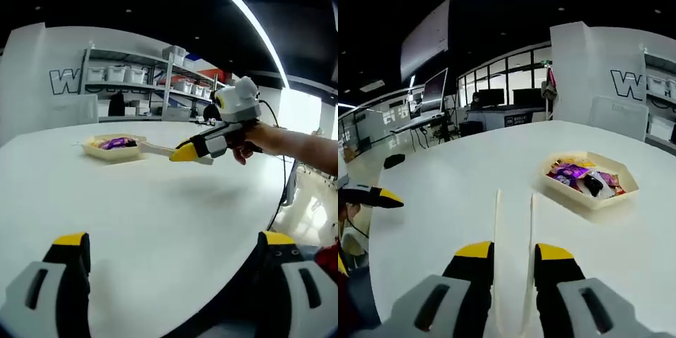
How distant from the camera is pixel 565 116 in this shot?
91.22 inches

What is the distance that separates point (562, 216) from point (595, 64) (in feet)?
8.415

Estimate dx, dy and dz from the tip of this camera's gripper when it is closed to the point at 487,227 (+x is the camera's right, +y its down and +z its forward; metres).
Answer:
(-0.045, 0.021, 0.073)

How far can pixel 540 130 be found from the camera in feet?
2.421

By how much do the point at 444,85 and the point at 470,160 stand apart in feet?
1.479

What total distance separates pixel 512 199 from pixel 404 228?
0.198m

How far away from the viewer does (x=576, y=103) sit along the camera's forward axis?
210.0cm

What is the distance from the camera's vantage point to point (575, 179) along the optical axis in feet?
0.765

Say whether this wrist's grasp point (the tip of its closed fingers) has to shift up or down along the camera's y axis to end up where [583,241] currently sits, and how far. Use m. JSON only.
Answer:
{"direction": "down", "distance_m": 0.033}

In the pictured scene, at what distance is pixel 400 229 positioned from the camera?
0.608 feet

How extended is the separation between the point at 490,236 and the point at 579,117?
251.0cm

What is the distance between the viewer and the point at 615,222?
0.571ft

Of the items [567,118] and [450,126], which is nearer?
[567,118]

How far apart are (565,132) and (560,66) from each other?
2147mm

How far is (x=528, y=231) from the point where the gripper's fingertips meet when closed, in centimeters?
6.8

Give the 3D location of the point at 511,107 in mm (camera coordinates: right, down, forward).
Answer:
(74, -1081, 2439)

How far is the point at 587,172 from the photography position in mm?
230

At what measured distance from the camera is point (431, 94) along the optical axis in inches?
26.94

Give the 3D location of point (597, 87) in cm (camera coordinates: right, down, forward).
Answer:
(139.4, -131.2, 174.1)

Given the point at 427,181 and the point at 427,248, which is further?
the point at 427,181

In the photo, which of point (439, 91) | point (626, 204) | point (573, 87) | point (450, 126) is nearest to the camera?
point (626, 204)

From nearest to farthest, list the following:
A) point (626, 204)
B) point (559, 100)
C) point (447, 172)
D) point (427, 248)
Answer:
point (427, 248), point (626, 204), point (447, 172), point (559, 100)

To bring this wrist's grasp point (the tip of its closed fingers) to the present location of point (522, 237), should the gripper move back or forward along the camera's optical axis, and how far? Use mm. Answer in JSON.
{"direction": "forward", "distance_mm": 53}

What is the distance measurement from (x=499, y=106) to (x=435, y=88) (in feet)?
7.450

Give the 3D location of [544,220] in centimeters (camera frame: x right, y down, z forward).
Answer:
(5.5, 7.5, 20.2)

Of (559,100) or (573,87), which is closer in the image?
(573,87)

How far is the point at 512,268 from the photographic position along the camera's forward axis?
138 millimetres
